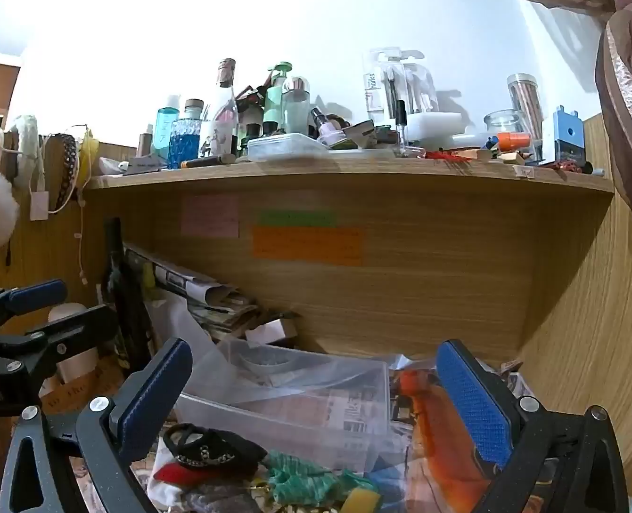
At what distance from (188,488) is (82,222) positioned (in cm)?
46.5

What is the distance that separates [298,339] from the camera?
1.809 ft

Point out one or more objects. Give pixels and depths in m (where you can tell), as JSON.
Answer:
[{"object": "clear plastic box", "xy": [303, 397]}, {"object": "green scrunchie", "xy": [303, 479], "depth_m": 0.205}]

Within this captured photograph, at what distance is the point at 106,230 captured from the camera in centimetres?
36.9

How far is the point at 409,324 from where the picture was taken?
490mm

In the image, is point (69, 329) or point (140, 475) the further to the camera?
point (140, 475)

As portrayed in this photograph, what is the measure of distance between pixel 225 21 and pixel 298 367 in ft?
2.532

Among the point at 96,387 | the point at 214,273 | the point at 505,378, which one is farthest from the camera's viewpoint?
the point at 214,273

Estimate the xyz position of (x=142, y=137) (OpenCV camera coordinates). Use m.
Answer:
(-0.286, -0.198, 0.390)

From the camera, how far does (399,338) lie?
499 millimetres

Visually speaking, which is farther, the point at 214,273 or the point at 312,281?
the point at 214,273

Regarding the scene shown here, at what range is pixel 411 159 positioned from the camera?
0.249 metres

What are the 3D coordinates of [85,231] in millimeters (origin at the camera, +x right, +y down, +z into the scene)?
(-422, -49, 409)

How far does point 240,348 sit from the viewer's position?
45.7 cm

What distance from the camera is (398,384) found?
0.470m

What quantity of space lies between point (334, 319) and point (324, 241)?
146mm

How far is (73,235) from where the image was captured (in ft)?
1.266

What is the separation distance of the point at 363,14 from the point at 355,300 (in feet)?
1.888
